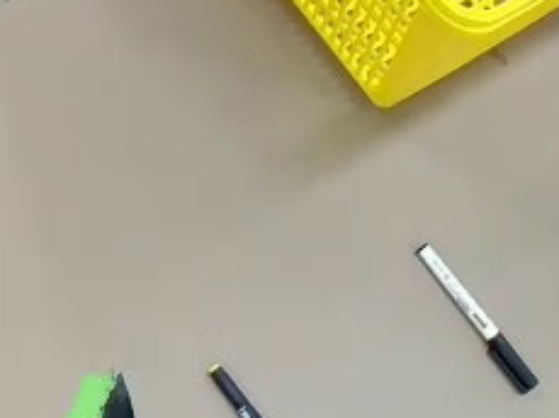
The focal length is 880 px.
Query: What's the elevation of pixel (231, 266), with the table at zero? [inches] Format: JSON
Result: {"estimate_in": 0.0}
